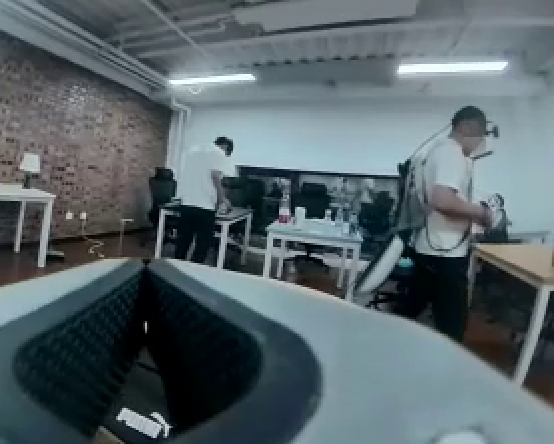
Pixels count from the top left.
- more distant: the spot at pixel 347,194 or the spot at pixel 94,186: the spot at pixel 347,194
- camera range to the spot at pixel 335,38: 3.48 metres
- line length the spot at pixel 264,94 to the spot at pixel 293,78: 0.51 metres
